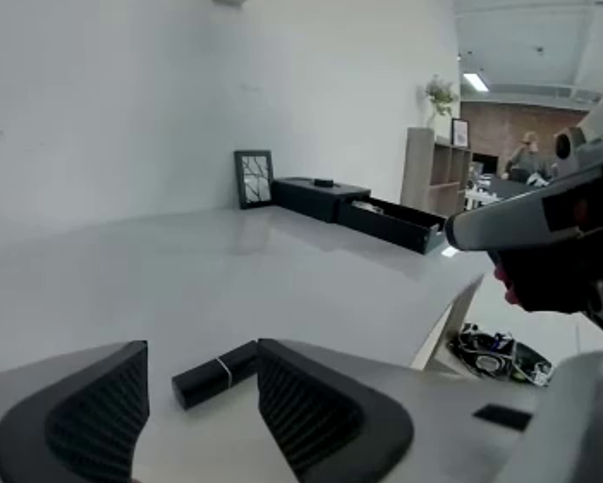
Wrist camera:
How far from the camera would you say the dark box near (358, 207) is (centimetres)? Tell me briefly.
Maybe 55.9 cm.
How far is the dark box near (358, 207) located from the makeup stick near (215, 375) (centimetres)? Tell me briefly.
Just about 46.0 cm.
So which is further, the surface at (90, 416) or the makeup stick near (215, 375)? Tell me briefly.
Farther: the makeup stick near (215, 375)
